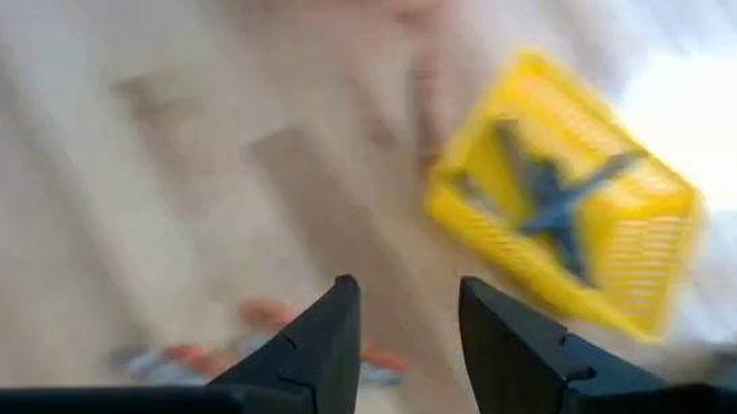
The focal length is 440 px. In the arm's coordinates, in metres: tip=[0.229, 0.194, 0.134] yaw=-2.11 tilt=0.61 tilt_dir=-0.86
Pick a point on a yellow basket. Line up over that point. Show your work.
Yellow basket: pixel (639, 213)
Spot straight below the gripper: (338, 306)
Error right in the picture ≈ 0.205 m
Error up in the picture ≈ 0.064 m
Picture right, in the arm's axes = (cos(yaw), sin(yaw)) = (cos(-2.11), sin(-2.11)) = (-0.513, -0.858)
Picture up, in the arm's axes = (-sin(yaw), cos(yaw)) = (0.858, -0.513)
Move = error right × picture right + error up × picture up = 0.205 × (-0.513, -0.858) + 0.064 × (0.858, -0.513) = (-0.050, -0.209) m
Goal = tip + move = (0.229, 0.194) + (-0.050, -0.209) = (0.179, -0.015) m
Length of the move = √((-0.050)² + (-0.209)²) = 0.215 m
Lined up before moving (within 0.02 m)? 0.215 ≥ 0.02, so no
